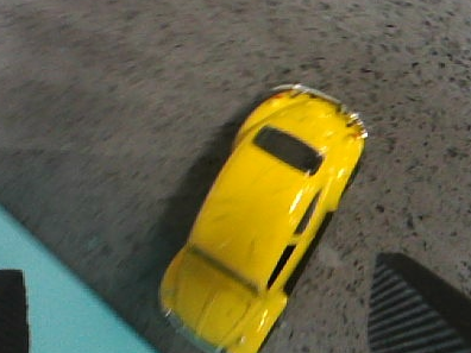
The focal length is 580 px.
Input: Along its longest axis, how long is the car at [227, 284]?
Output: Looks like 11.3 centimetres.
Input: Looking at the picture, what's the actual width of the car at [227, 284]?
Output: It's about 4.5 centimetres across.
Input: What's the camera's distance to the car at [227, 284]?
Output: The depth is 22.1 centimetres.
